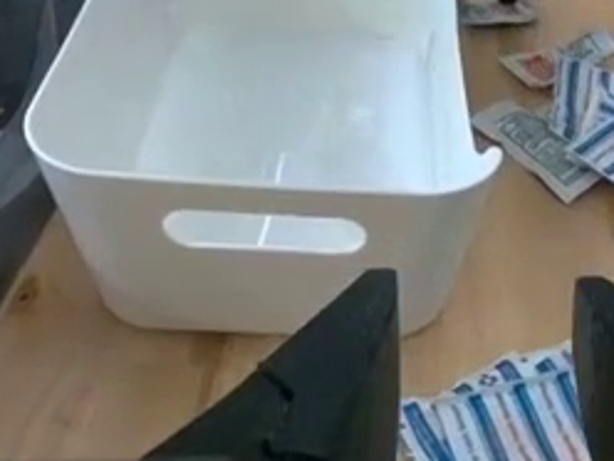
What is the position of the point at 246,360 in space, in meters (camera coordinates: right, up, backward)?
(-0.019, -0.043, -0.281)

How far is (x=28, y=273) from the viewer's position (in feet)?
1.004

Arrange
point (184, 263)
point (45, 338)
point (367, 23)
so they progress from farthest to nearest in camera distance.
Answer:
point (367, 23)
point (45, 338)
point (184, 263)

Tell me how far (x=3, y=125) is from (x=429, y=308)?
18.5cm

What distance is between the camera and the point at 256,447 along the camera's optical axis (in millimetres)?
65

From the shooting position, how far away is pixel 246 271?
254mm

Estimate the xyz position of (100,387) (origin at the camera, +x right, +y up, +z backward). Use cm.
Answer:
(-6.5, -5.0, -27.5)

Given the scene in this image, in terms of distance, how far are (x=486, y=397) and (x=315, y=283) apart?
0.228 ft

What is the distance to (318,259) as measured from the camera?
24.5 cm

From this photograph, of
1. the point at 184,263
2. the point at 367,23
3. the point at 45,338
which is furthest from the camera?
the point at 367,23

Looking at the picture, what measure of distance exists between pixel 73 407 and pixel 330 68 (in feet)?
0.635

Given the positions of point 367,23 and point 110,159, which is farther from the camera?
point 367,23

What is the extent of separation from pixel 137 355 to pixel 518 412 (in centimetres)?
12.8

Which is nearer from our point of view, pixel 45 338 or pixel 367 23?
pixel 45 338

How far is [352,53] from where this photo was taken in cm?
38.9

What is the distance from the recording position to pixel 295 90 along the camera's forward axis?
14.71 inches

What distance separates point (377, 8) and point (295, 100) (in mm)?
63

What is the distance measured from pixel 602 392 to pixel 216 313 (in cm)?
19.6

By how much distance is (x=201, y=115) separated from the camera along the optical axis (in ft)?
1.185

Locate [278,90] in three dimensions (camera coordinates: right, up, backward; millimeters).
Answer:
(-12, 65, -373)

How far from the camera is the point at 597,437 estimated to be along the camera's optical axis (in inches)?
3.65

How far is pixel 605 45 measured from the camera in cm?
40.1
